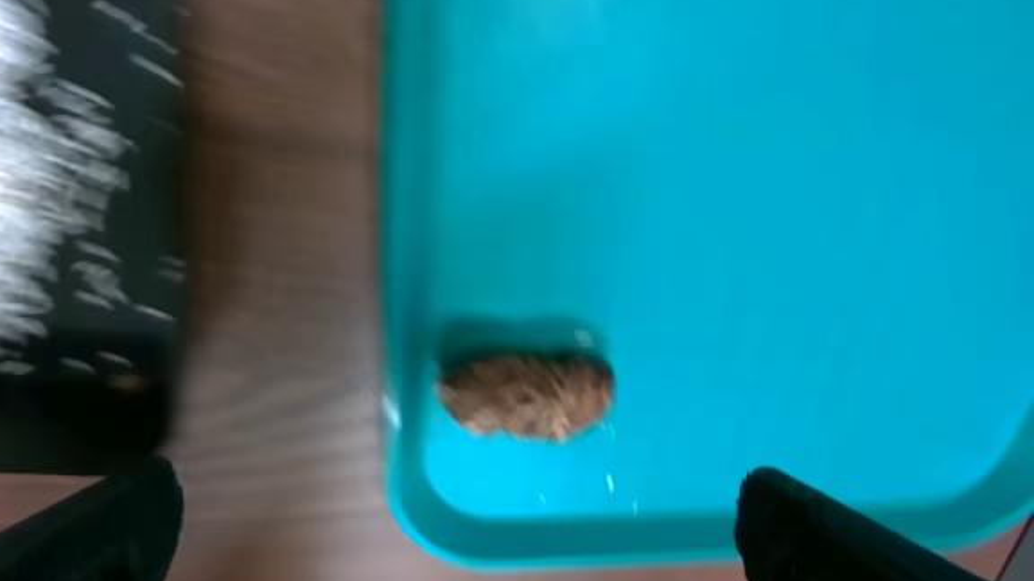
### To put the black tray at (67,418) dead centre, is aiming the camera a bit more to the left the correct fix?
Yes

### In the picture, is moving to the black tray at (67,418) from the centre a move towards or away from the left edge?
Towards

